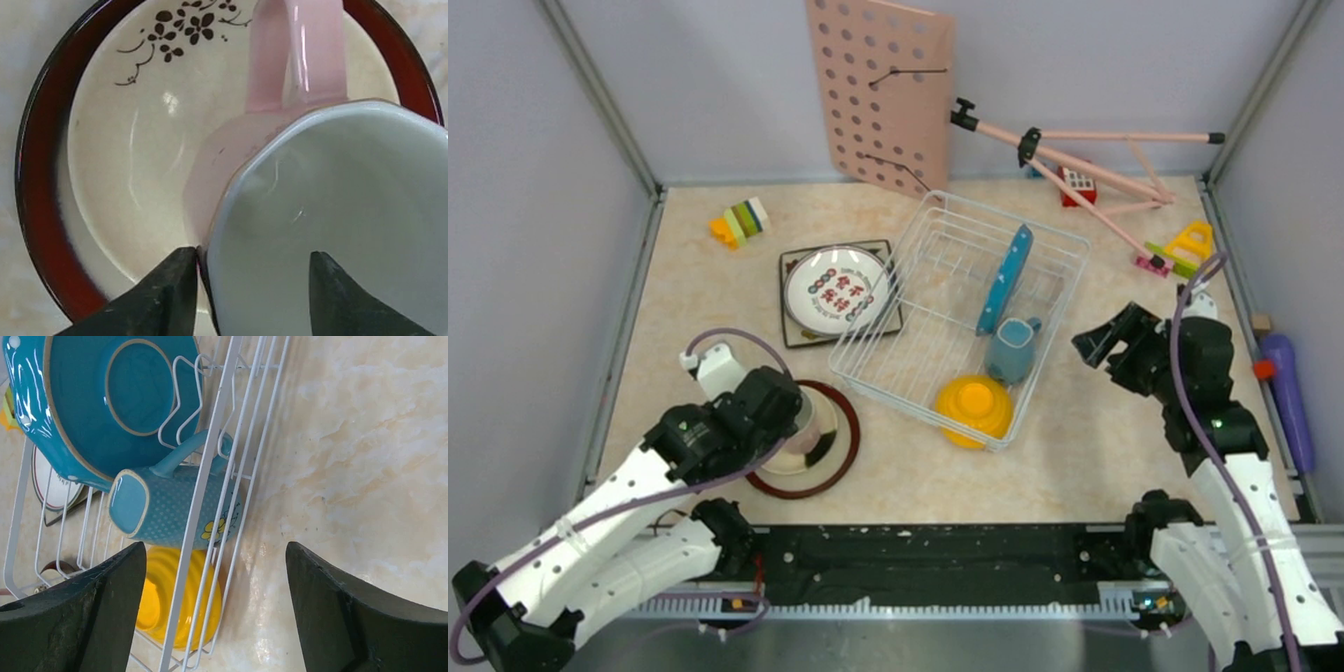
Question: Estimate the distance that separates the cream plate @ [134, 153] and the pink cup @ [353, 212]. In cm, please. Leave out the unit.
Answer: 10

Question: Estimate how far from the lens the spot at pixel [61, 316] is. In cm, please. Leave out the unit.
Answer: 25

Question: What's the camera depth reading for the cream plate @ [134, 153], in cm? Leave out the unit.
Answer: 22

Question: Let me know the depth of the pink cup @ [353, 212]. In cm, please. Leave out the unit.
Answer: 18

